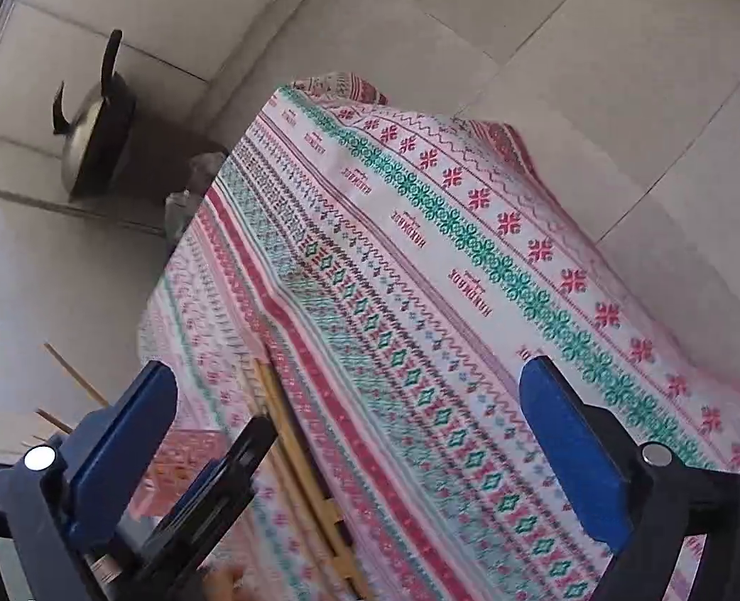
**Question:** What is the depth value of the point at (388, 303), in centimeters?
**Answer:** 31.8 centimeters.

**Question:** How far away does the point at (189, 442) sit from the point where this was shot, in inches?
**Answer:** 15.4 inches.

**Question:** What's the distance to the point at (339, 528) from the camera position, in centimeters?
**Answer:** 31.0 centimeters.

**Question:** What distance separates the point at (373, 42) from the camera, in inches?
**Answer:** 30.4 inches.

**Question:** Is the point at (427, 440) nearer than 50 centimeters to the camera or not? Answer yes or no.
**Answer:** Yes.

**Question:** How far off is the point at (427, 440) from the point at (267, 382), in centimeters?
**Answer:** 17.2 centimeters.

